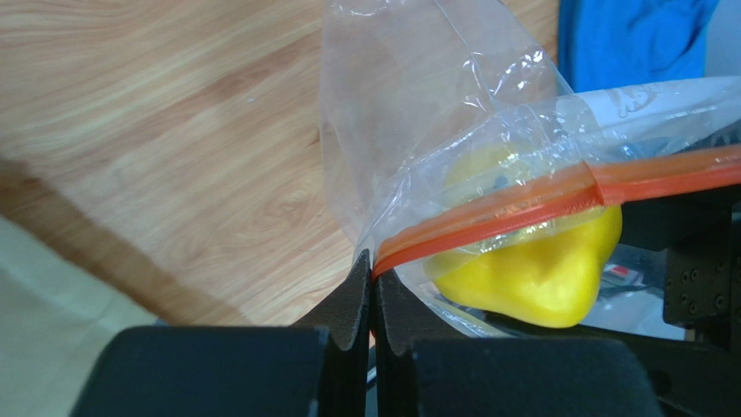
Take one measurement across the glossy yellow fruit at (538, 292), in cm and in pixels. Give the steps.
True span: about 3.2 cm
Endpoints: (523, 241), (548, 326)
Span in pixels = sqrt((548 - 523)^2 + (326 - 241)^2) = 89 px
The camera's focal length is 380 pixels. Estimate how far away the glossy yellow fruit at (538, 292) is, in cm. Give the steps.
Depth = focal length * true span / span in pixels = 380 * 3.2 / 89 = 13.7 cm
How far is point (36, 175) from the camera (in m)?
0.235
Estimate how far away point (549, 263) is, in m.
0.132
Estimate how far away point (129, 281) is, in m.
0.269
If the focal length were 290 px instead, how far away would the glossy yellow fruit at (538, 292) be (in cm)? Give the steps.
Depth = focal length * true span / span in pixels = 290 * 3.2 / 89 = 10.4 cm
